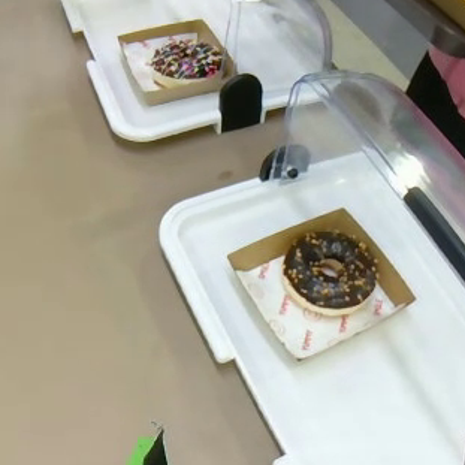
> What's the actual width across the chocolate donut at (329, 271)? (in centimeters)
9.1
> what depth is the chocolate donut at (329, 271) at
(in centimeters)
52.6
